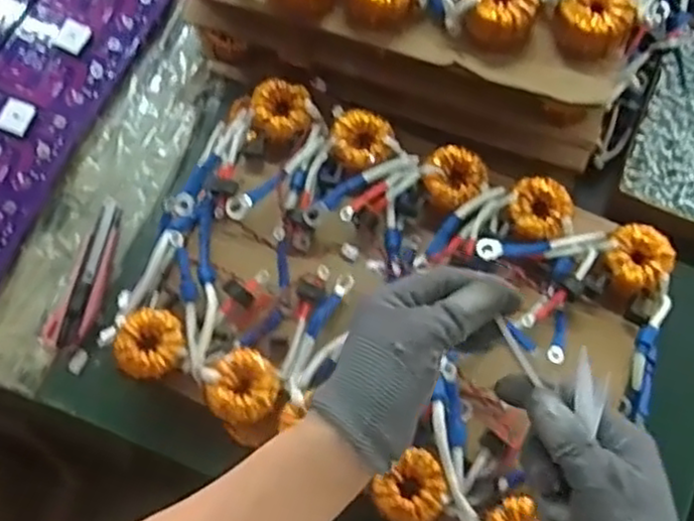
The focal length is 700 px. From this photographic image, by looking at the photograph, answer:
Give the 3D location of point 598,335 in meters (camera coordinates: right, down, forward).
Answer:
(0.215, 0.064, 0.579)

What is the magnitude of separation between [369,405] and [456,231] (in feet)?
0.851

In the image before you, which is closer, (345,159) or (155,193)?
(345,159)

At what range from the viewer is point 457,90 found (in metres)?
0.625

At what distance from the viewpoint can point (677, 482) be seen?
23.40 inches

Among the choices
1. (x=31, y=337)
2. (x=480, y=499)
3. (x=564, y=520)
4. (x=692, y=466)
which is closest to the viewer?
(x=564, y=520)

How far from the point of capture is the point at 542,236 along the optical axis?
57.8 cm

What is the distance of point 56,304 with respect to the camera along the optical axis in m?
0.688

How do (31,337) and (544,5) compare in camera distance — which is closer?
(544,5)

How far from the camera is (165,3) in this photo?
2.514ft

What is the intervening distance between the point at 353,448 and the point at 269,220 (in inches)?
11.61

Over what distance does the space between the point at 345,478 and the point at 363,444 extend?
23 mm

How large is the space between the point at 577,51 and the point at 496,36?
0.068 meters

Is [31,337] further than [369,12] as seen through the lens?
Yes

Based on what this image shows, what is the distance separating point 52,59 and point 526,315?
1.805 ft

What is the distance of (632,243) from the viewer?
0.571 metres

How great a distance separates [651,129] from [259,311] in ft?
1.322

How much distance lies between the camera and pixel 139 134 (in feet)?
2.450

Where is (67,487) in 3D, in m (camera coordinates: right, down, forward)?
(-0.343, 0.281, 0.884)

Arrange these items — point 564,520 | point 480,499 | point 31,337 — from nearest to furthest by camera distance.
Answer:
1. point 564,520
2. point 480,499
3. point 31,337

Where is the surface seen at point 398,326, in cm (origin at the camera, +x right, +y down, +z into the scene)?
(2.8, 3.5, 37.3)

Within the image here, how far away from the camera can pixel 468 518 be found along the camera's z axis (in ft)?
1.697

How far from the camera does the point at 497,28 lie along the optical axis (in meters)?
0.541
